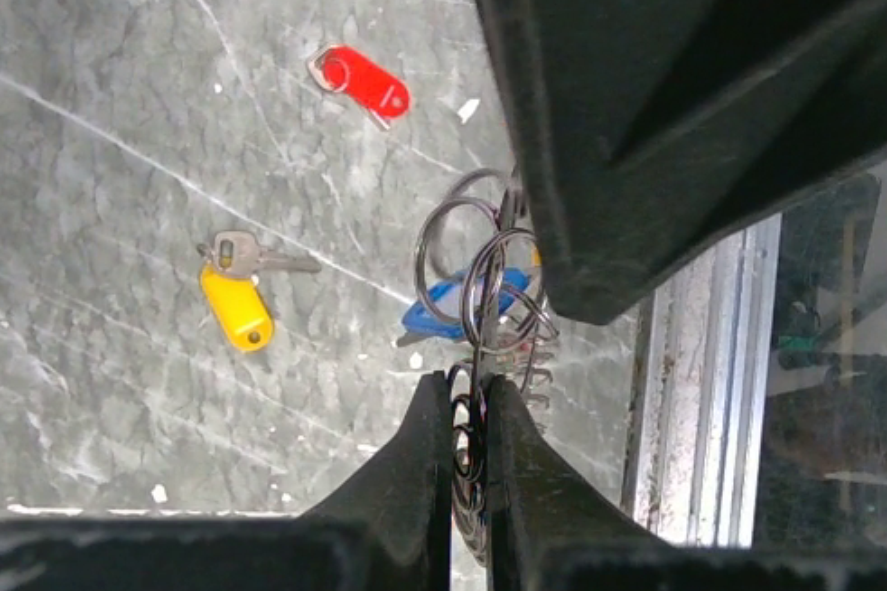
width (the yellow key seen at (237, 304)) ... 0.9 in.
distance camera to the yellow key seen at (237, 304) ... 13.9 in.
